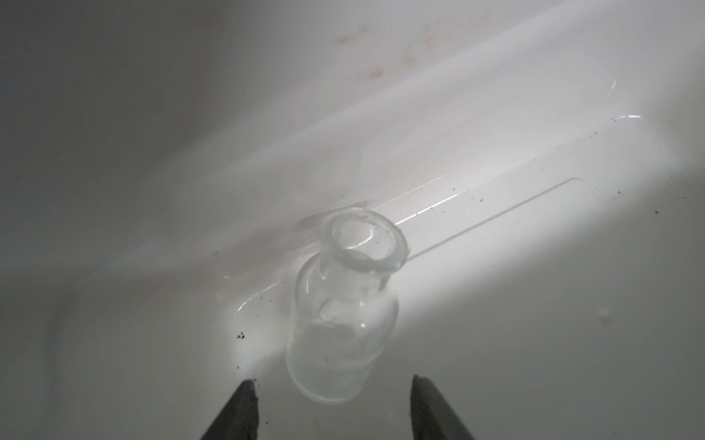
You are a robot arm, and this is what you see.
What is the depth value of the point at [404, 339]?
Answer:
182 mm
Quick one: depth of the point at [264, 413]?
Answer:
180 mm
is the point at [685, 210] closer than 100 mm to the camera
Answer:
nope
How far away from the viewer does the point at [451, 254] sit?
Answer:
189 mm
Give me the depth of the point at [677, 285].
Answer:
183 mm
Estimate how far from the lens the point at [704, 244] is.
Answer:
187 mm
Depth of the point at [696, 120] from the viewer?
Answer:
199 mm
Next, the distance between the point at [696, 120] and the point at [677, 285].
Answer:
93 mm
